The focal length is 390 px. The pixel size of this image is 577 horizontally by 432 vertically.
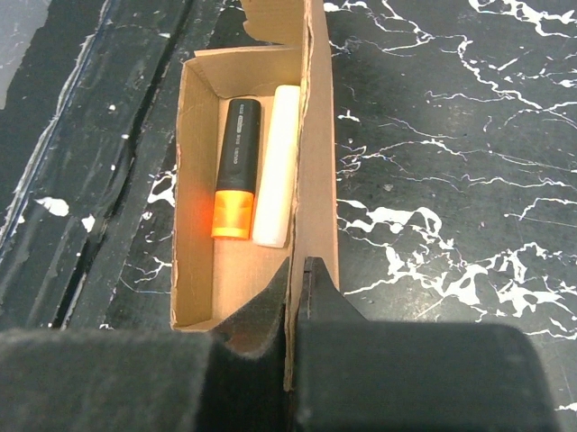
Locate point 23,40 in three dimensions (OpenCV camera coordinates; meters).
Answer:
(-0.230, -0.153, 0.362)

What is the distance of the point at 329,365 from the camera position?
0.031 meters

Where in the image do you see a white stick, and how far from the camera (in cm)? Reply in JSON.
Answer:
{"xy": [276, 166], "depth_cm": 26.2}

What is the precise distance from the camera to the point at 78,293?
305mm

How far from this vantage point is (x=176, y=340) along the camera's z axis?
34 mm

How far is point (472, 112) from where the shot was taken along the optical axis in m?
0.279

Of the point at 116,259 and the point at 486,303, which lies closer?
the point at 486,303

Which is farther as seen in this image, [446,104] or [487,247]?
[446,104]

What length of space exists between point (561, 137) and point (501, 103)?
0.049m

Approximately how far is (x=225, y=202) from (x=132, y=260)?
9.0 cm

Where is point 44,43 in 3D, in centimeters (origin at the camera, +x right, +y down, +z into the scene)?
(-21.0, -15.0, 35.7)

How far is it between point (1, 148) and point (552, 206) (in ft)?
1.403

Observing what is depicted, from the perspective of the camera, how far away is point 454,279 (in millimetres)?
255

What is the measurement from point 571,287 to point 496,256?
51 mm

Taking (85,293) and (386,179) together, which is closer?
(386,179)

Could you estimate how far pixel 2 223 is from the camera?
0.322 metres

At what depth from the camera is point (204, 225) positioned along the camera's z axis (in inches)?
10.51

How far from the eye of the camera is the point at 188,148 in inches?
10.21
